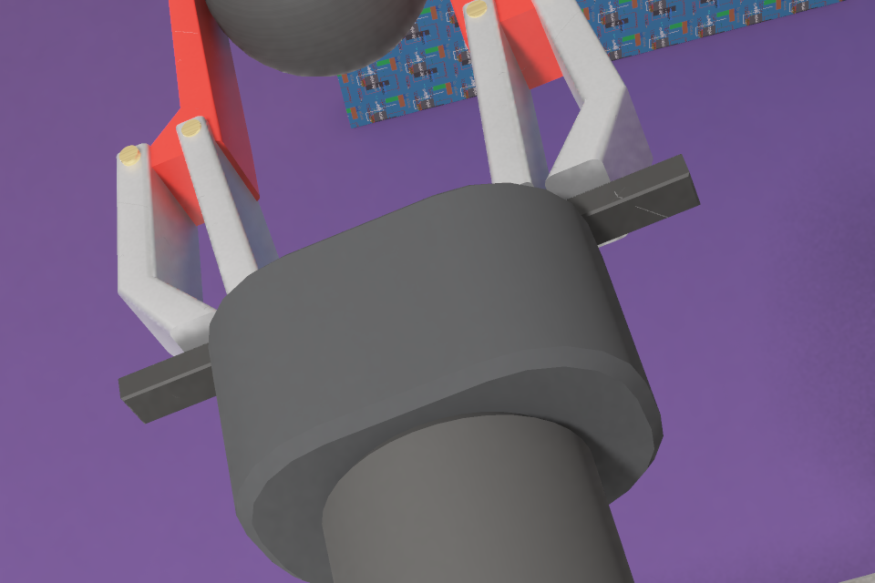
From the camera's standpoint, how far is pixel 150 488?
1.711 m

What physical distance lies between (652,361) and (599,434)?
4.664 feet

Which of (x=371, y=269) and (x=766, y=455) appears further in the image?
(x=766, y=455)

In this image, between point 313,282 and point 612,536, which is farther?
point 313,282

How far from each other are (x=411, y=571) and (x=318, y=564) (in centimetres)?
5.0

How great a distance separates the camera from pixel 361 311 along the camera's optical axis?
0.306 meters

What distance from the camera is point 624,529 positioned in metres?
1.595

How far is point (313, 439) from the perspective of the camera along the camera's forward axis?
295 millimetres

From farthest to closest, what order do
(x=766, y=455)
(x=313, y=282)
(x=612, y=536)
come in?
(x=766, y=455), (x=313, y=282), (x=612, y=536)

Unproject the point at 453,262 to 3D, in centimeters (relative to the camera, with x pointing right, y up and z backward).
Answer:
(0.3, 0.5, -30.5)

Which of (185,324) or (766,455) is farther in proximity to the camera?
(766,455)

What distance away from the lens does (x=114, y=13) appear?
7.315ft

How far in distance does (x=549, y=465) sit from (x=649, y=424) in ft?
0.097

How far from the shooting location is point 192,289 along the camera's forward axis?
14.64 inches

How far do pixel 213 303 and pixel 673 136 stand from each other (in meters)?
0.546

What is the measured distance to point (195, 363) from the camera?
0.344 meters

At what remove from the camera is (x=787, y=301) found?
5.722 feet

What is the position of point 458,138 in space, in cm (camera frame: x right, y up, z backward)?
(2.4, 17.7, -197.6)

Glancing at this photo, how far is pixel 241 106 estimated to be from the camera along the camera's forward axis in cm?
40.4

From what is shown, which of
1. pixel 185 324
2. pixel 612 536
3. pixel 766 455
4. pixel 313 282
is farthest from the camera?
pixel 766 455

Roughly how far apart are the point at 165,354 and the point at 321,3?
57.88 inches

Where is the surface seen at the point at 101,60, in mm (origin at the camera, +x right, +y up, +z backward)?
(-426, 293, -2169)
